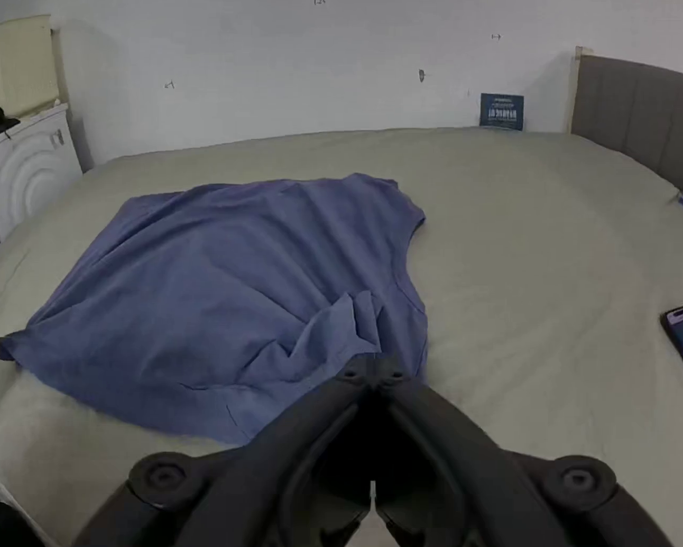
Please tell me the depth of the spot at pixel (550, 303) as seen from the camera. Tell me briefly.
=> Depth: 28.5cm.
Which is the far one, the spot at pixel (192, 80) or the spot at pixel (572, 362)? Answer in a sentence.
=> It's the spot at pixel (192, 80).
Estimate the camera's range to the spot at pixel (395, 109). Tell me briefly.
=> Roughly 93.0cm from the viewpoint.
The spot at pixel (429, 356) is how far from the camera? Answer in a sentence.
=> I'd estimate 27.0cm.
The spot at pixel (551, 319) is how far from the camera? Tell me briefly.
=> 27.0cm or so.
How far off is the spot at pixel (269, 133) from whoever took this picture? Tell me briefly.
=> Roughly 102.4cm from the viewpoint.
